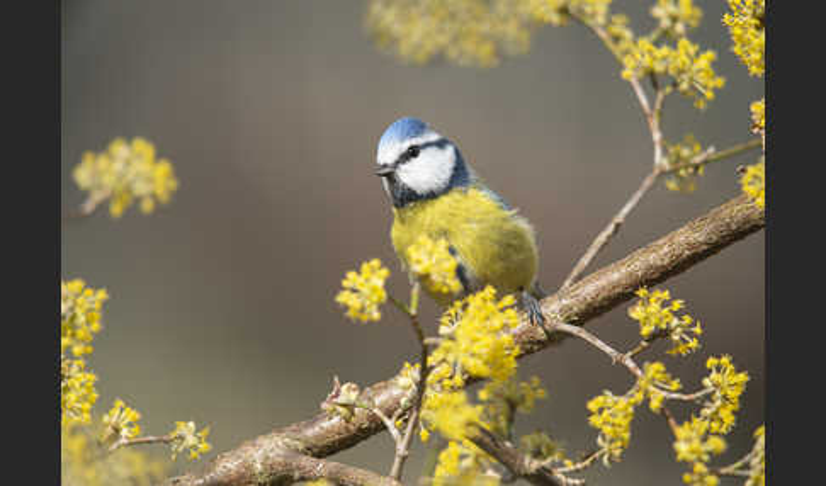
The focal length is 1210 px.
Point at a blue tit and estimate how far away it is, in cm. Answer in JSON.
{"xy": [456, 214], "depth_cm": 42.7}
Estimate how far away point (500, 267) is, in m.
0.426
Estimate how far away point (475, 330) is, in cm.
25.6
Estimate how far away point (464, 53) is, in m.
0.413
